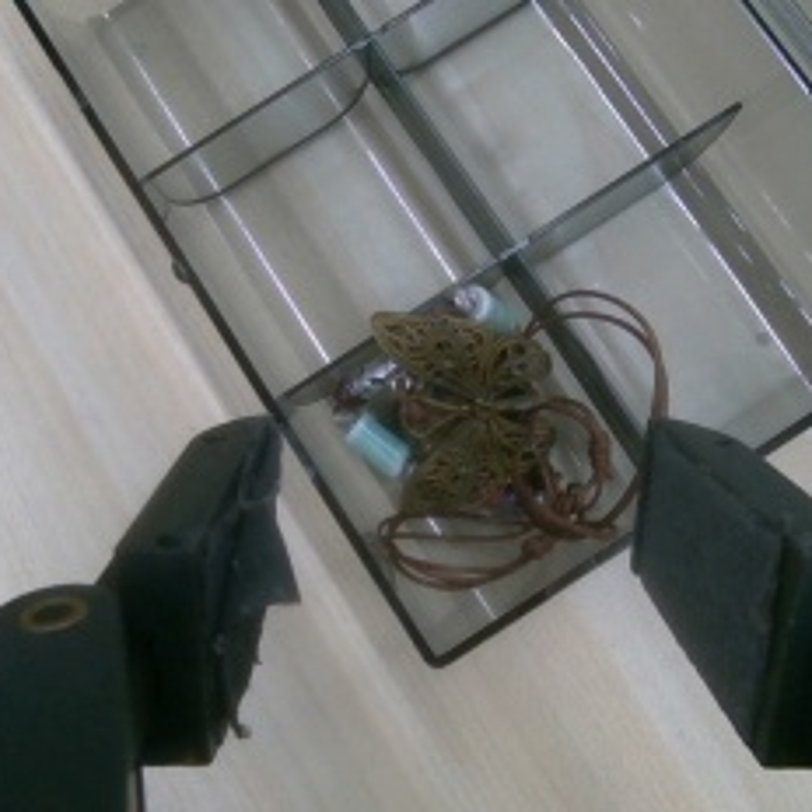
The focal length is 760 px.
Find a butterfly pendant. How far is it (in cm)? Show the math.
Position in the image: (467, 400)
Edge pixels: (462, 320), (462, 509)
Size in pixels = 509 − 320 = 189 px
Real size ≈ 4.3 cm
Depth = focal length × real size ÷ size in pixels = 760 × 4.3 ÷ 189 = 17.3 cm
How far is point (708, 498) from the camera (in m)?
0.082
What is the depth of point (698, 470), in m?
0.085
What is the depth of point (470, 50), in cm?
19.7
